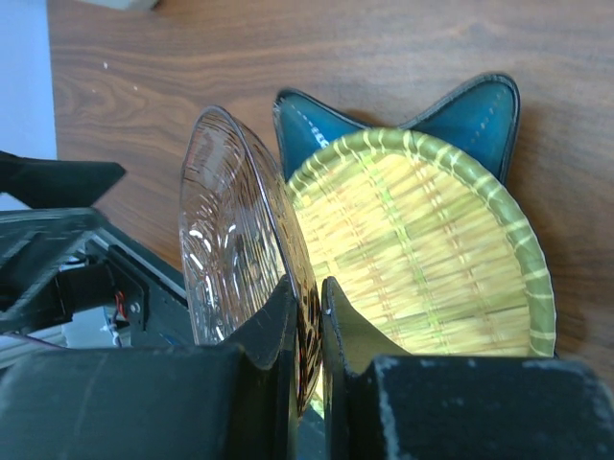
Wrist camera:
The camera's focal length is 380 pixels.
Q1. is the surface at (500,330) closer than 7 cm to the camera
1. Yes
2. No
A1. 2.

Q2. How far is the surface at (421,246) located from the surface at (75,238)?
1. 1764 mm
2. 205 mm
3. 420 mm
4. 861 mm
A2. 2.

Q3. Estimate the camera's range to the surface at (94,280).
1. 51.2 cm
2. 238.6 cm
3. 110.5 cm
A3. 1.

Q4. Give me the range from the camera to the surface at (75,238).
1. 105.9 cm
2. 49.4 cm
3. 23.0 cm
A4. 3.

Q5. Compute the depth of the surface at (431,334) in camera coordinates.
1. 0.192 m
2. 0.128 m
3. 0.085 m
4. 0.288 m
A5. 1.

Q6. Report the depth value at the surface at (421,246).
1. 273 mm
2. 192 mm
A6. 2.

